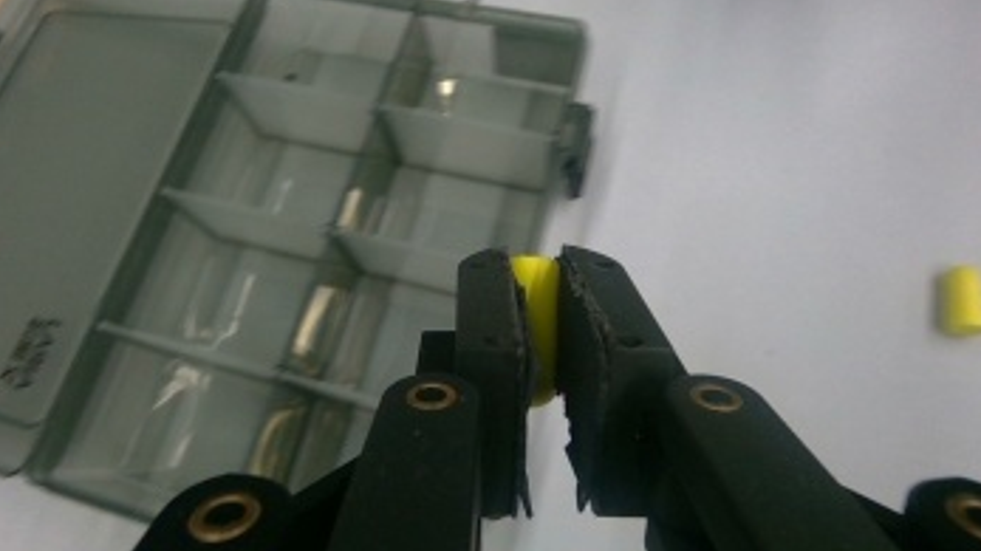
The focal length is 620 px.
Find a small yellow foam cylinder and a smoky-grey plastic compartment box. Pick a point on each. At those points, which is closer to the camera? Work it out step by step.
Small yellow foam cylinder: pixel (965, 315), depth ≈ 20.8 cm
Smoky-grey plastic compartment box: pixel (219, 159), depth ≈ 23.7 cm
Compare the depths: 20.8 < 23.7
Closer to the camera: small yellow foam cylinder
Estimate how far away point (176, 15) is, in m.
0.27
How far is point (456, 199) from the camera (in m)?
0.24
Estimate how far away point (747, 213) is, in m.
0.24
